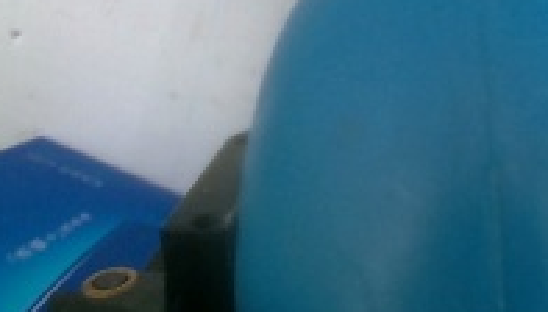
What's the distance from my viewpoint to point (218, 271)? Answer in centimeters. 8 cm
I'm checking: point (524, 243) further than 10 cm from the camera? Nope
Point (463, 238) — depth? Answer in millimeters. 62 mm
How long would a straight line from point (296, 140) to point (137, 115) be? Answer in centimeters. 32 cm
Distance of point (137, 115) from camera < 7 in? Nope
